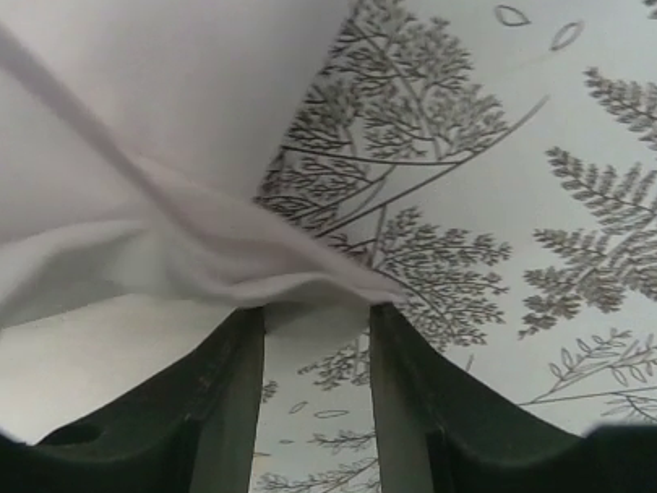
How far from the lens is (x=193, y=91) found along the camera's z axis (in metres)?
0.118

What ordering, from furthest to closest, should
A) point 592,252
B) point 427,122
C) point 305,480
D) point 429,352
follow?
point 305,480
point 592,252
point 427,122
point 429,352

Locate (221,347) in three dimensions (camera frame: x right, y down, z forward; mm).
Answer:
(-19, 18, 111)

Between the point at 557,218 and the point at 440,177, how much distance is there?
31 mm

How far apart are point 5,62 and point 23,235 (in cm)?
3.7

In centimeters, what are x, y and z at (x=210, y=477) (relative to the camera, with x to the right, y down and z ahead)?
(-1.5, 2.9, 8.0)

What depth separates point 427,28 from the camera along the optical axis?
0.118 meters

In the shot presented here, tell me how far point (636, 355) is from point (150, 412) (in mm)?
144

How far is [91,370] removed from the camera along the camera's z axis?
15.8 cm

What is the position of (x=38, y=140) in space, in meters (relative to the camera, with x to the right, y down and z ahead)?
(-0.055, -0.020, 0.120)

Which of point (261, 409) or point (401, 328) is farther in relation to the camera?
point (261, 409)

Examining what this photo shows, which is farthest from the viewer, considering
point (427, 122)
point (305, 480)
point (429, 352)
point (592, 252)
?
point (305, 480)

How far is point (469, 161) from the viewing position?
0.136m

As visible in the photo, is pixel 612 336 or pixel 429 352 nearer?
pixel 429 352

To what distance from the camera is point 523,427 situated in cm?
7.8

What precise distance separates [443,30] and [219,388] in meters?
0.076

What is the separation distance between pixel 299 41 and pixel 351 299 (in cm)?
6.3

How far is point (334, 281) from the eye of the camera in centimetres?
14.7

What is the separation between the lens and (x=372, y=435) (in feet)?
0.603

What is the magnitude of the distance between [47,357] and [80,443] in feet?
0.307

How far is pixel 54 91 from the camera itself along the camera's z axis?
116 millimetres

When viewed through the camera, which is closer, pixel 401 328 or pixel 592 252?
pixel 401 328

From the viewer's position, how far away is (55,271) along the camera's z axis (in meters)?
0.133
